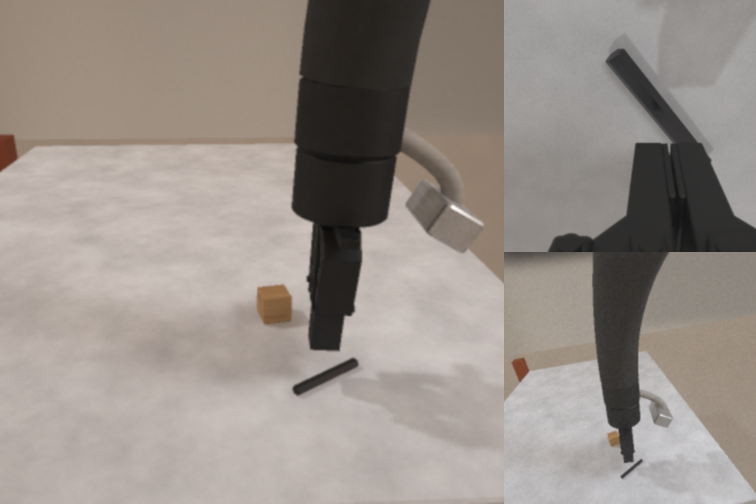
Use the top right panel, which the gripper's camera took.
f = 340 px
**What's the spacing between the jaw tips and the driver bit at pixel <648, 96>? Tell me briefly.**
Measured from the fingertips, the driver bit at pixel <648, 96> is 2.8 centimeters away.

